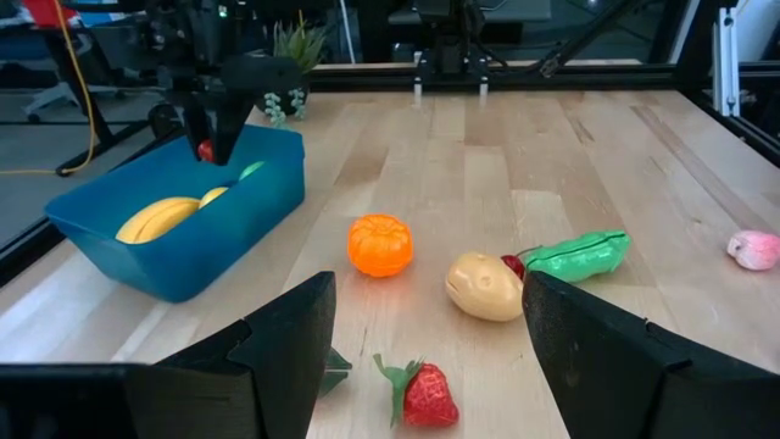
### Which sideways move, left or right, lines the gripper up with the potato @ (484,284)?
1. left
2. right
2. right

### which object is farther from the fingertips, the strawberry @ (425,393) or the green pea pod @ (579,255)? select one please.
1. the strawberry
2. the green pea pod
2. the green pea pod

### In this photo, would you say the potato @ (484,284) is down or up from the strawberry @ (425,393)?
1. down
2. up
2. up

